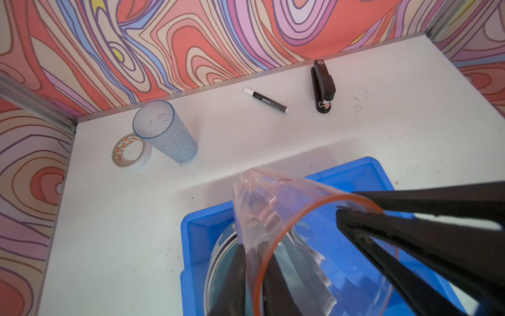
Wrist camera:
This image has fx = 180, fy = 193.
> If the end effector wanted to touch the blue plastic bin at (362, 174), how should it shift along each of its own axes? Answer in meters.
right: 0.219 metres; down: 0.104 metres; forward: 0.235 metres
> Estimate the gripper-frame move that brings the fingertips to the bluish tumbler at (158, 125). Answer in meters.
left: 0.210 metres; down: 0.036 metres; forward: 0.324 metres
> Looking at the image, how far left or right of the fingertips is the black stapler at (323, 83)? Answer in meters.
right: 0.178 metres
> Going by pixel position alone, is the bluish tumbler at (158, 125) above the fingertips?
yes
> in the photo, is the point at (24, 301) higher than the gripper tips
no
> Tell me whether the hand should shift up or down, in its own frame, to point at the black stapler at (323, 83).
up
